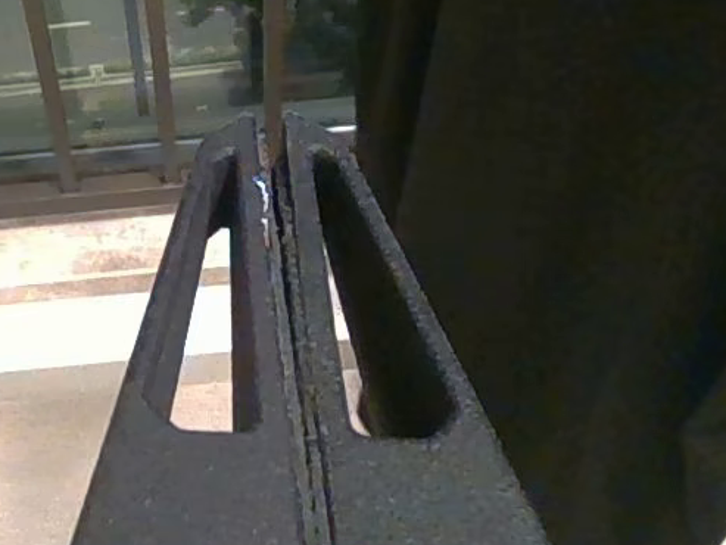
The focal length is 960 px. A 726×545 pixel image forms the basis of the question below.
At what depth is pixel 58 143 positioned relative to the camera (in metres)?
1.072

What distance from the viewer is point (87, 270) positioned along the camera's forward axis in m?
1.115

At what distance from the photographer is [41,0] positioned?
933mm

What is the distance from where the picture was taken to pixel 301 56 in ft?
3.559

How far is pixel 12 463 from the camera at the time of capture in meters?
1.224

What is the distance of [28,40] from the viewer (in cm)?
98.0

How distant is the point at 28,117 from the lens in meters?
1.066
